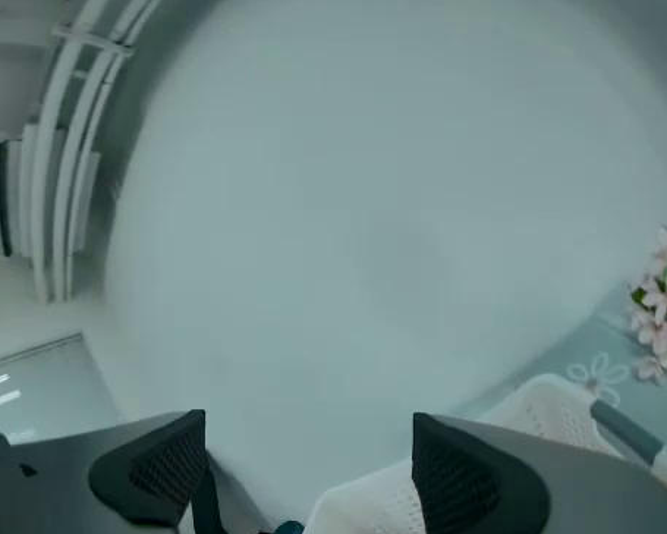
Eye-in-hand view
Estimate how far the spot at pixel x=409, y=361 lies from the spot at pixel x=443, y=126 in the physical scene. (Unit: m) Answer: 0.598 m.
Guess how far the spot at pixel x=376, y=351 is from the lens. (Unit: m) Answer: 0.589 m.
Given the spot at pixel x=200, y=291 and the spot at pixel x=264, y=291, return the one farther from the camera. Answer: The spot at pixel x=200, y=291.
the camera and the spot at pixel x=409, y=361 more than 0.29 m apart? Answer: Yes.
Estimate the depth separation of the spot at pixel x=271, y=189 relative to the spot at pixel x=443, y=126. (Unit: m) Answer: 0.165 m.
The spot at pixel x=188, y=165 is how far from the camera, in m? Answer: 0.761 m.
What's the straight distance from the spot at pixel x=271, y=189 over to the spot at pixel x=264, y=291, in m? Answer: 0.320 m.
